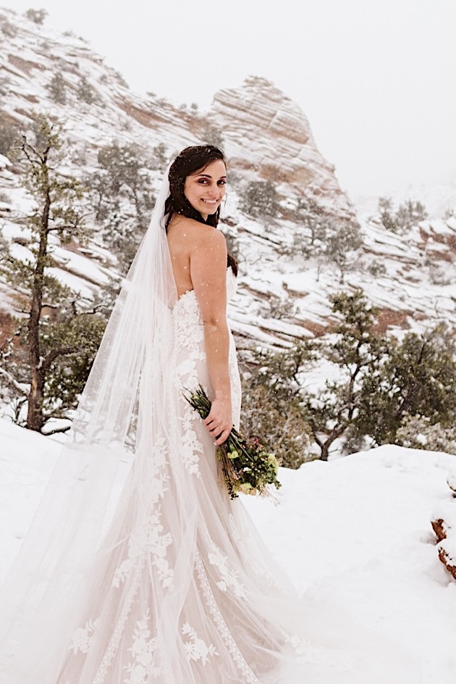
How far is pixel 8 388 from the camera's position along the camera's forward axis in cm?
1350

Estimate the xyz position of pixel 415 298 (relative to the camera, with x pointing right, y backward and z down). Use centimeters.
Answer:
(844, -2776, -203)

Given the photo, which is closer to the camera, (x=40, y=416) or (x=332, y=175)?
(x=40, y=416)

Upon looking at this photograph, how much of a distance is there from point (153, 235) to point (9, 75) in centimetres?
3478

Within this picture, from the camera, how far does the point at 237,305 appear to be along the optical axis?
20978 mm

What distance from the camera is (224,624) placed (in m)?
2.88

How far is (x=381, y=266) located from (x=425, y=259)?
14.6 feet

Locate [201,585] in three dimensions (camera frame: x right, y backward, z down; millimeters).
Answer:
(-131, -2922, 1130)

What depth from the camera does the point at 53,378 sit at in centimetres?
1175

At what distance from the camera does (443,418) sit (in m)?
15.5

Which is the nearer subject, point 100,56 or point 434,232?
point 434,232

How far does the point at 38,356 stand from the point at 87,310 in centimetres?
450

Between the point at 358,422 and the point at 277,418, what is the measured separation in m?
2.87

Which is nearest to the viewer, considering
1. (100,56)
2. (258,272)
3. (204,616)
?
(204,616)

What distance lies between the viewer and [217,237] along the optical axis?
9.25 feet

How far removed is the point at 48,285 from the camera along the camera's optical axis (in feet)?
34.0

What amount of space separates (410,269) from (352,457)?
26.1 m

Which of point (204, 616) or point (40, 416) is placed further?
point (40, 416)

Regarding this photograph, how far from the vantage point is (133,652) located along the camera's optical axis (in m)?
2.71

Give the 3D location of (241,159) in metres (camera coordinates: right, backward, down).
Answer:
(0.94, -40.19, -12.57)

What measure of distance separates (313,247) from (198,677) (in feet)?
88.6

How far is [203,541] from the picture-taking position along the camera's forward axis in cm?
295

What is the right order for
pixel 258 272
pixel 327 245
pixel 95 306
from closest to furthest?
1. pixel 95 306
2. pixel 258 272
3. pixel 327 245
